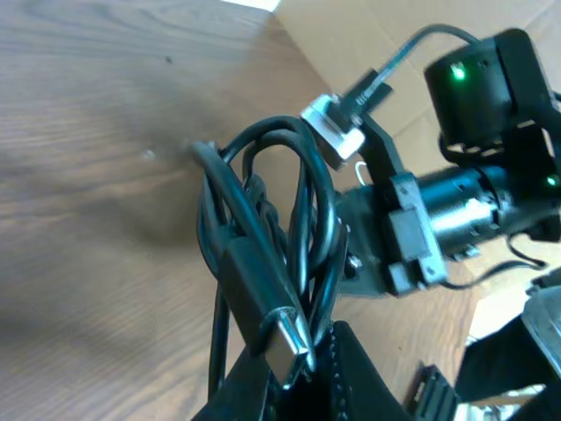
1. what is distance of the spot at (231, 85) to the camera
Around 62.1 centimeters.
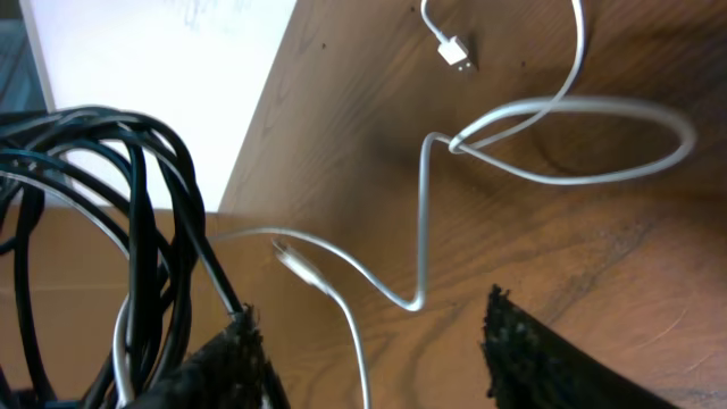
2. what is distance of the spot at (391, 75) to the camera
Around 31.8 centimeters.
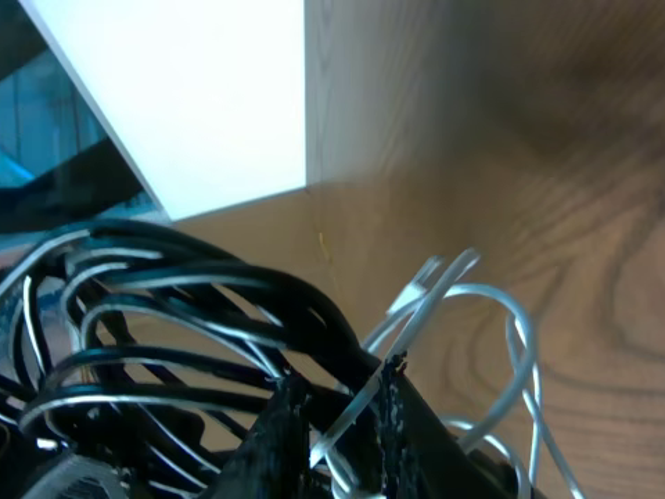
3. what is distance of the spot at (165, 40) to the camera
Around 64.9 centimeters.
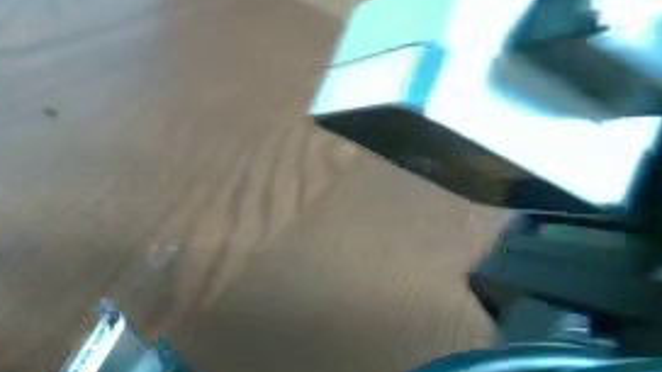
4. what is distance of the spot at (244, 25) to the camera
Around 81.0 centimeters.
